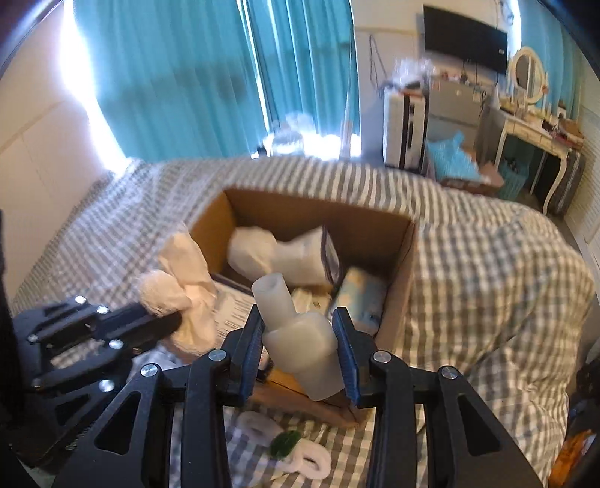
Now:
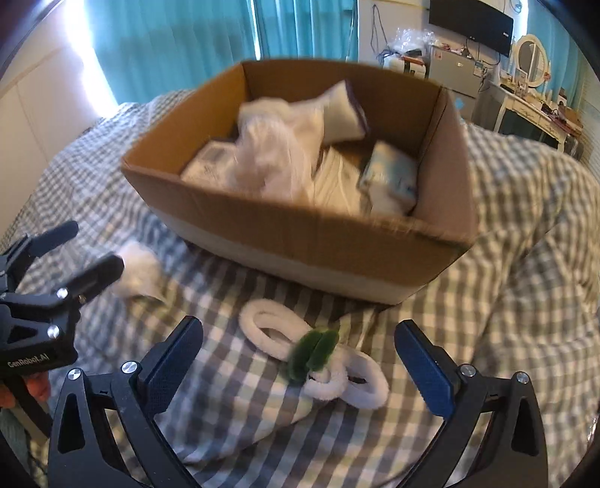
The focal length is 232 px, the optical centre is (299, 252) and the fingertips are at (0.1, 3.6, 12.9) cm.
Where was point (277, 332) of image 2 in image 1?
[261, 432]
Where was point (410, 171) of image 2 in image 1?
[378, 296]
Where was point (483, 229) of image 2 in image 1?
[442, 340]
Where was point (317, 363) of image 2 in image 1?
[284, 452]
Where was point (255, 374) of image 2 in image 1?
[249, 451]
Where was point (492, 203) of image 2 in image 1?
[455, 318]
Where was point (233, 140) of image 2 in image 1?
[224, 279]
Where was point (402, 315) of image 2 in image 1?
[348, 432]
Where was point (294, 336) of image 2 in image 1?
[271, 435]
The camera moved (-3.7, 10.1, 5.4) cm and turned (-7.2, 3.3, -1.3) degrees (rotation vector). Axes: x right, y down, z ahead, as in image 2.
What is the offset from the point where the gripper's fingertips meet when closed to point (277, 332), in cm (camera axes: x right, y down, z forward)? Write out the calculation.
In image 1: (261, 432)
Lens distortion: too large to triangulate
Depth ≈ 14.0 cm
Right of the camera ≈ -1.4 cm
Down from the camera ≈ 5.1 cm
Offset = (right, down, depth) - fingertips = (-1.4, 5.1, 14.0) - (0.1, 3.6, 12.9) = (-1.5, 1.5, 1.1) cm
If I closed now, would that point be between the fingertips? maybe
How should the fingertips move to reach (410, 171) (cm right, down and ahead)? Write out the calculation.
In image 1: (378, 296)
Lens distortion: too large to triangulate
Depth ≈ 20.0 cm
Right of the camera ≈ 11.0 cm
Down from the camera ≈ -7.9 cm
Offset = (right, down, depth) - fingertips = (11.0, -7.9, 20.0) - (0.1, 3.6, 12.9) = (10.9, -11.5, 7.1) cm
If I closed now, would that point be between the fingertips? no
